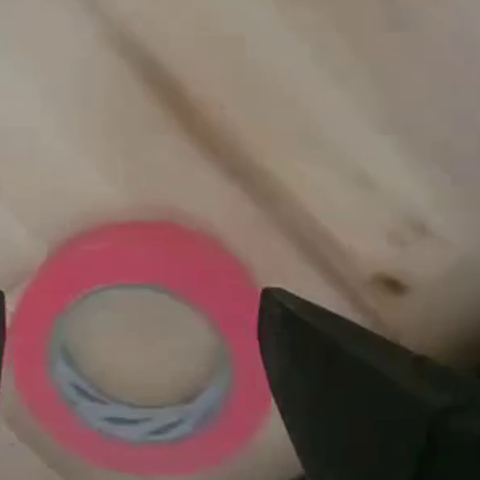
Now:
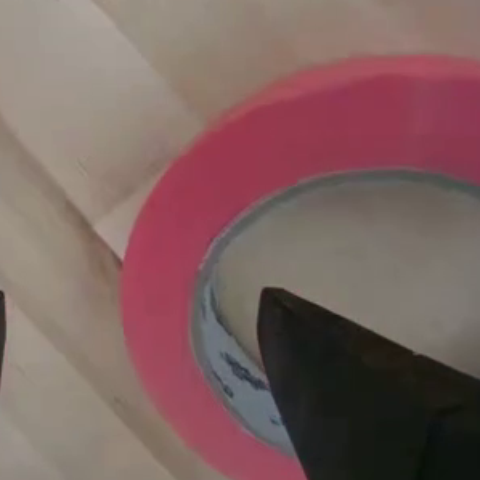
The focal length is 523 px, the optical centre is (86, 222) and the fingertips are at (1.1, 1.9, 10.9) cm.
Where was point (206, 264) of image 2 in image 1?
[50, 333]
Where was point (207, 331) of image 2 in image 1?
[60, 370]
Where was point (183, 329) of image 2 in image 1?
[46, 369]
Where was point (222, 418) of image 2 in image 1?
[72, 418]
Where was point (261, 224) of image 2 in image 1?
[83, 306]
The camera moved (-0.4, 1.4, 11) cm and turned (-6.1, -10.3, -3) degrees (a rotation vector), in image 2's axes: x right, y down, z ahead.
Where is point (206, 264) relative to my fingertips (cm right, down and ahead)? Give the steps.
Match in image 1: (50, 333)
Lens distortion: small
With the camera's turn undone = (50, 333) rotated by (6.1, 10.3, 3) degrees = (140, 276)
Shift in x = 140 − 206 = -66 px
Pixels from centre = 140 − 86 = 54 px
Depth = (focal length × move right − pixels from centre × move ahead) ÷ shift = (523 × (-0.4) − 54 × 11) ÷ (-66) = (-209.2 − 594) ÷ (-66) = -803.2 ÷ (-66) = 12.2 cm
Right of the camera = (x − centre x) × depth ÷ focal length = (206 − 86) × 12.2 ÷ 523 = 2.8 cm
Down from the camera = (y − centre y) × depth ÷ focal length = (264 − 222) × 12.2 ÷ 523 = 1.0 cm
Offset = (right, down, depth) − fingertips = (2.8, 1.0, 12.2) − (1.1, 1.9, 10.9) = (1.7, -0.9, 1.3) cm
Between the fingers? no
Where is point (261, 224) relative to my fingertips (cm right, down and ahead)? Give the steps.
Match in image 1: (83, 306)
Lens distortion: small
With the camera's turn undone = (83, 306) rotated by (6.1, 10.3, 3) degrees = (175, 253)
Shift in x = 175 − 261 = -86 px
Pixels from centre = 175 − 86 = 89 px
Depth = (focal length × move right − pixels from centre × move ahead) ÷ shift = (523 × (-0.4) − 89 × 11) ÷ (-86) = (-209.2 − 979) ÷ (-86) = -1188.2 ÷ (-86) = 13.8 cm
Right of the camera = (x − centre x) × depth ÷ focal length = (261 − 86) × 13.8 ÷ 523 = 4.6 cm
Down from the camera = (y − centre y) × depth ÷ focal length = (224 − 222) × 13.8 ÷ 523 = 0.1 cm
Offset = (right, down, depth) − fingertips = (4.6, 0.1, 13.8) − (1.1, 1.9, 10.9) = (3.5, -1.8, 2.9) cm
Between the fingers? no
